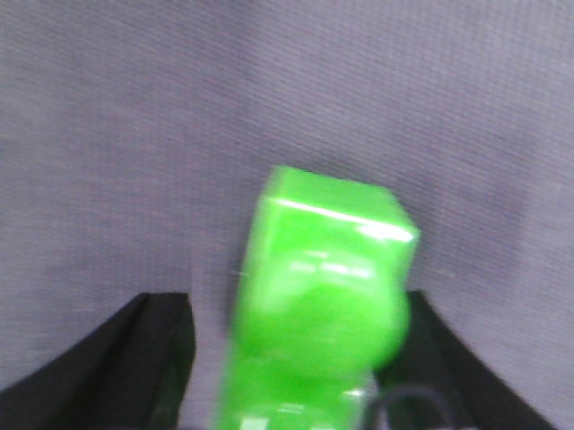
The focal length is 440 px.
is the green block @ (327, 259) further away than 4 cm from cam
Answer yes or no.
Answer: Yes.
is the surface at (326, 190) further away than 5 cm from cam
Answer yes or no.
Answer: Yes.
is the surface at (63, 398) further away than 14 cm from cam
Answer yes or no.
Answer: No.
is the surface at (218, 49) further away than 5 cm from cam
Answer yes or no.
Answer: Yes.
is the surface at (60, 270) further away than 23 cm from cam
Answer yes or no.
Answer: No.
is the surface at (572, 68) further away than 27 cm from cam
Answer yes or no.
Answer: No.
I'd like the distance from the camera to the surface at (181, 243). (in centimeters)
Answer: The surface at (181, 243) sits about 13.7 cm away.
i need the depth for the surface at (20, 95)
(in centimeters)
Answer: Looks like 13.0 cm.
